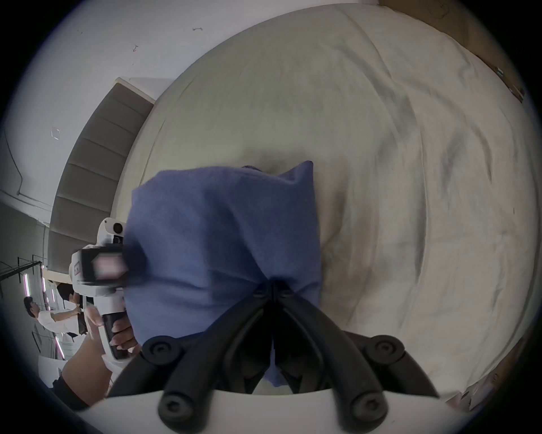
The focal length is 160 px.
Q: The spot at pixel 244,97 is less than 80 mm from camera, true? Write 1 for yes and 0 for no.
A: 0
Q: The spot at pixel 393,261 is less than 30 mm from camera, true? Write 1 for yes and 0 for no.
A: 0
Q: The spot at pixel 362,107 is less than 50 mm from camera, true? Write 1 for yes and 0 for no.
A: 0
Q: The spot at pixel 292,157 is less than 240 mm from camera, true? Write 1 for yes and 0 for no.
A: 1
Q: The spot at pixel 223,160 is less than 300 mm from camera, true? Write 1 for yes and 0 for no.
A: 1
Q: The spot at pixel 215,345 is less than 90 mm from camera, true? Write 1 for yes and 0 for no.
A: 1
